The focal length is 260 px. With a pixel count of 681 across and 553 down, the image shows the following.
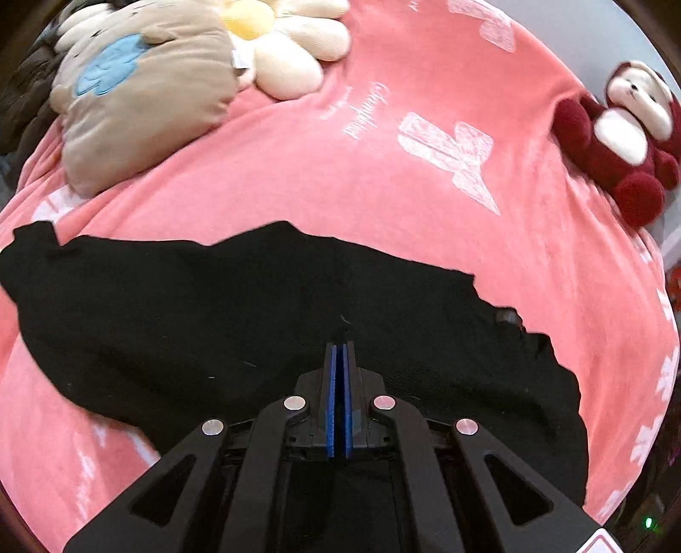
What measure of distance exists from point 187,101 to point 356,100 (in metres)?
0.377

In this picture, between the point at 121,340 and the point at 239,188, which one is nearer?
the point at 121,340

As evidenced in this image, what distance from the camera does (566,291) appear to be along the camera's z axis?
14.26 inches

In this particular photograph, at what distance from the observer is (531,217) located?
43.1 centimetres

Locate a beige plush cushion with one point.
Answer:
(141,94)

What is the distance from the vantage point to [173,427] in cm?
9.7

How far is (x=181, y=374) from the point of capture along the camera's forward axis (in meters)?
0.108

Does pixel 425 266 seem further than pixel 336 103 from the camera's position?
No

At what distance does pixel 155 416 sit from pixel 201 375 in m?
0.037

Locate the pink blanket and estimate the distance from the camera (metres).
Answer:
(383,179), 0.292 metres

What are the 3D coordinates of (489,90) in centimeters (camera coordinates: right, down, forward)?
(37.0, -49.0, 44.4)

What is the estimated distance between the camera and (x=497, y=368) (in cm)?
17.1

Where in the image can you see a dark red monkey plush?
[622,136]

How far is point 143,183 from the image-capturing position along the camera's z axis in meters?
0.190

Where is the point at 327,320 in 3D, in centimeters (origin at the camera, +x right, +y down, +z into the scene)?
(-0.8, 1.9, 14.5)

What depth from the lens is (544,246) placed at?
1.320 ft

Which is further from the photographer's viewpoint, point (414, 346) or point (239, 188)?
point (239, 188)

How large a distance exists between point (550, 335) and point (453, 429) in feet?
1.034

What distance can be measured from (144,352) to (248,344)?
5.8 cm

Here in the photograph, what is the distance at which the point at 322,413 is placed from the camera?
7.3 cm

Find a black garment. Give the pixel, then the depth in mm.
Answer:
(256, 315), 133 mm

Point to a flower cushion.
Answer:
[290, 47]
